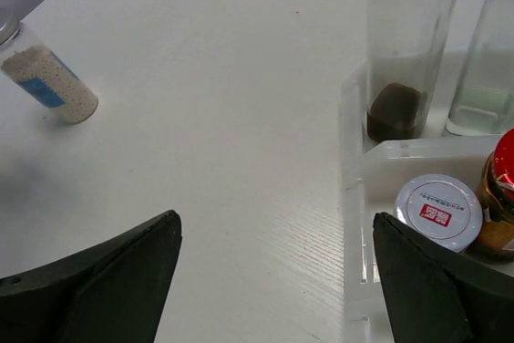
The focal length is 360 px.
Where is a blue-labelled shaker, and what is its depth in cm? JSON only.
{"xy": [46, 78], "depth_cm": 44.2}
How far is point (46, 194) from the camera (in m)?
0.458
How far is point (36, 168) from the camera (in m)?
0.482
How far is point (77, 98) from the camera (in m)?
0.484
